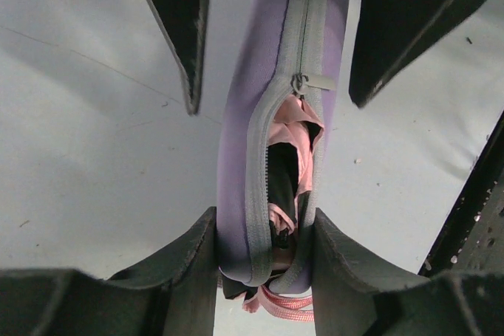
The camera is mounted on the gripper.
Which way along the left-right axis of the frame is the pale grey zipper at 298,77 from the hand?
Right.
where is the pale lilac oblong zippered case at 290,55 relative to the pale grey zipper at 298,77 in camera left/right, up/down, forward/back terms?
3 millimetres to the left; 8 millimetres up; 0 millimetres back.
